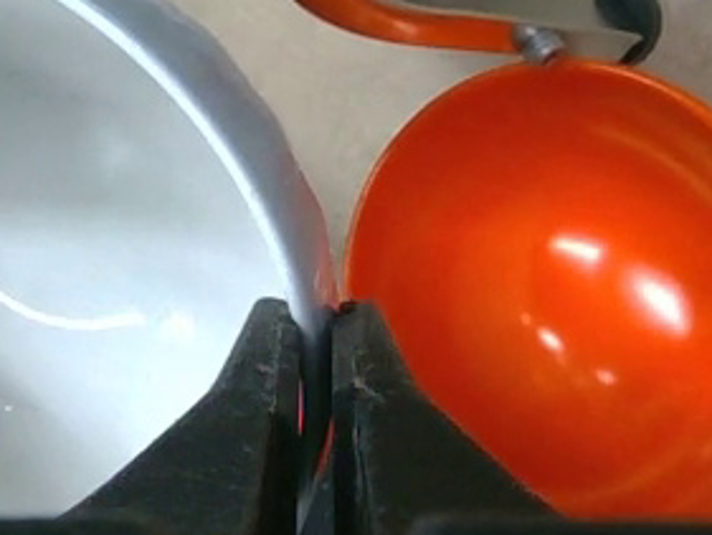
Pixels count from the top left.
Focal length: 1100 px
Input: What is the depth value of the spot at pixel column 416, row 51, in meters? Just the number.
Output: 0.318
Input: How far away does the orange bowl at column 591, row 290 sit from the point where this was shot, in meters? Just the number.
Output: 0.267
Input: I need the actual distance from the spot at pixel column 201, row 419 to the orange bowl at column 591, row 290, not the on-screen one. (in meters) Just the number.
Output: 0.181
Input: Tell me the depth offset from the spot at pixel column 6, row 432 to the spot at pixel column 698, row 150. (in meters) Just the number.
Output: 0.045
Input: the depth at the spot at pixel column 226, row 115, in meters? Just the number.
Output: 0.127
